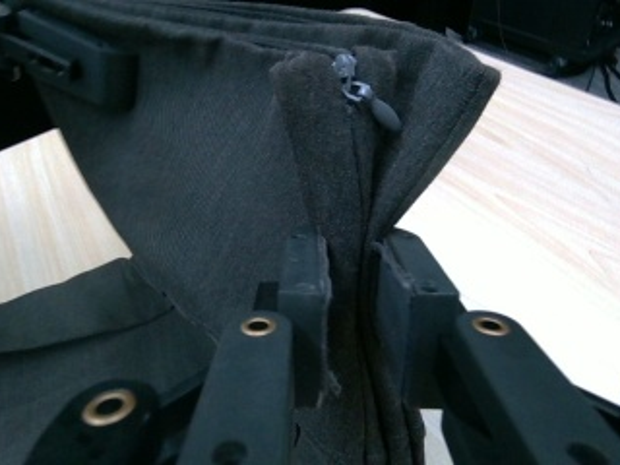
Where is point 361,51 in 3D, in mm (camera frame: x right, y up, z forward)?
(12, 43, 100)

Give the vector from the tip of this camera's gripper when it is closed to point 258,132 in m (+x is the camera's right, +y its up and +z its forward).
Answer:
(-0.023, 0.034, 0.004)

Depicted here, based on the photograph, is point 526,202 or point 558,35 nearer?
point 526,202

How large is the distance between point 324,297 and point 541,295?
22.7 cm

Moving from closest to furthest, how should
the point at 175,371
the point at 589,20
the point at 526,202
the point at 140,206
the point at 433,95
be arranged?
the point at 433,95 → the point at 140,206 → the point at 175,371 → the point at 526,202 → the point at 589,20

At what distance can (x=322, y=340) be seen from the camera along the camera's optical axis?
72mm

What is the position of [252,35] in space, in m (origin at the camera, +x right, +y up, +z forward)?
(-0.017, 0.057, 0.122)

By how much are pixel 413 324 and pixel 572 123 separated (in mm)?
372

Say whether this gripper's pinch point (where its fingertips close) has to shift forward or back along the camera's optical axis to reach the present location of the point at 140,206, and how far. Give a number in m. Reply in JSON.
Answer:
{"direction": "forward", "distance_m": 0.045}

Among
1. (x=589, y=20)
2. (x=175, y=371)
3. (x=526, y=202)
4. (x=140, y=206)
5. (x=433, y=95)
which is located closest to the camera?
(x=433, y=95)

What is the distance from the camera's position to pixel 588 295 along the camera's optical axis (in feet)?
0.811

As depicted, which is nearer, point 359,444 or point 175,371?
point 359,444

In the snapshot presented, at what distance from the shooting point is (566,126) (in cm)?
35.6

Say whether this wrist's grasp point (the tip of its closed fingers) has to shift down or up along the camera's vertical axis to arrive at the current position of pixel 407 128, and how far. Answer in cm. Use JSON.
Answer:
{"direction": "up", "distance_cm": 3.0}

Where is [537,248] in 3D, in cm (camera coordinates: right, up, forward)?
(14.9, -1.1, 27.5)

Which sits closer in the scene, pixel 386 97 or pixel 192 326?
pixel 386 97

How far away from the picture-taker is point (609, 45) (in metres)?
1.403

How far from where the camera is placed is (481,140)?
35.9 cm

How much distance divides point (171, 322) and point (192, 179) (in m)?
0.163

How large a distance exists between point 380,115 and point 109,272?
27.1cm

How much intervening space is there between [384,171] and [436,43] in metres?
0.031

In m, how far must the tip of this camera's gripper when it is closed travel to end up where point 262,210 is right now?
0.026

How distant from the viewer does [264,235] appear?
4.60 inches

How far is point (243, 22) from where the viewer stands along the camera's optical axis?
124 millimetres

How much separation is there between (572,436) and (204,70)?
5.02 inches

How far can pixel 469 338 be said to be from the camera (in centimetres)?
6.2

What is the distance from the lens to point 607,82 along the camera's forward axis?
1391 millimetres
